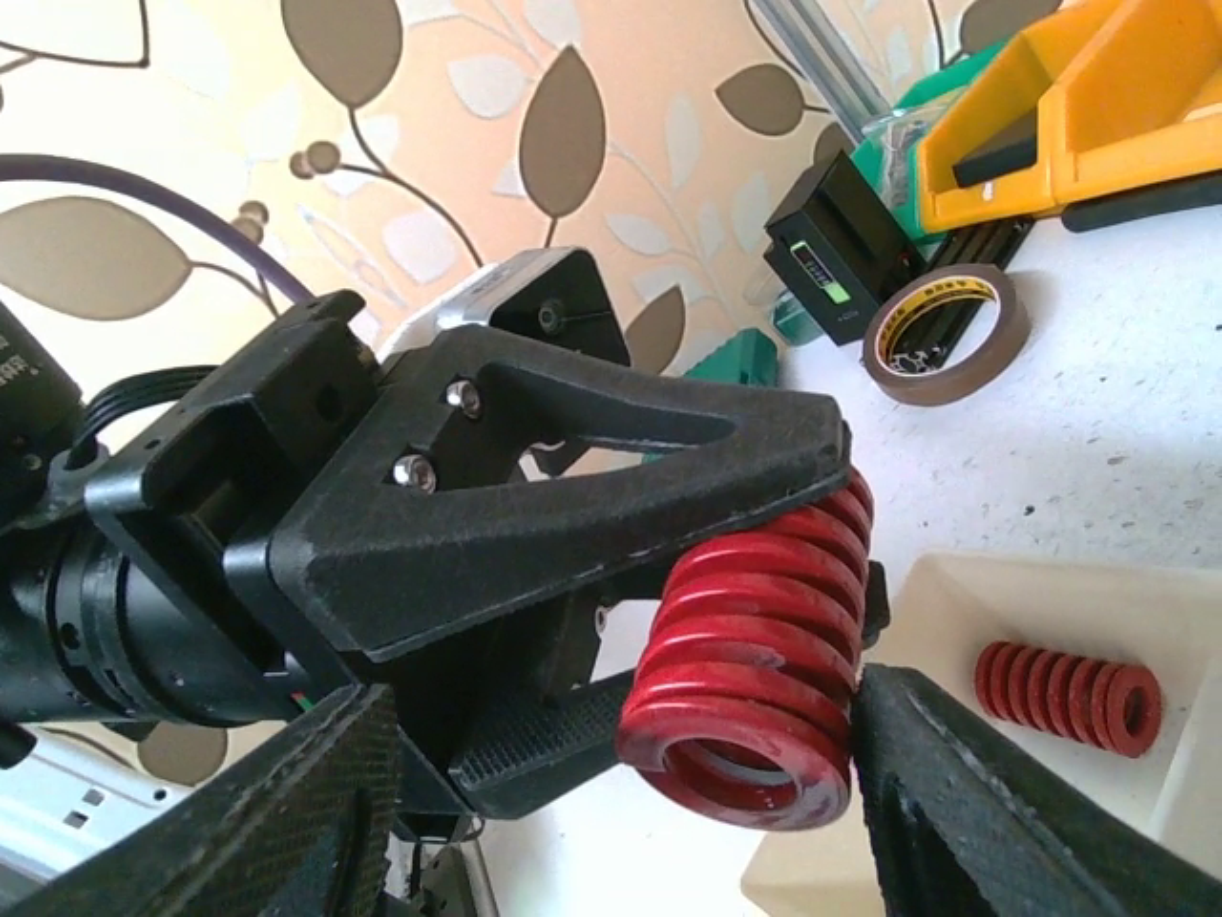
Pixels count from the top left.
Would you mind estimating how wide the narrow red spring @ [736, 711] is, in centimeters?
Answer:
about 2.9 centimeters
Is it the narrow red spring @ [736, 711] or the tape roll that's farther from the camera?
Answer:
the tape roll
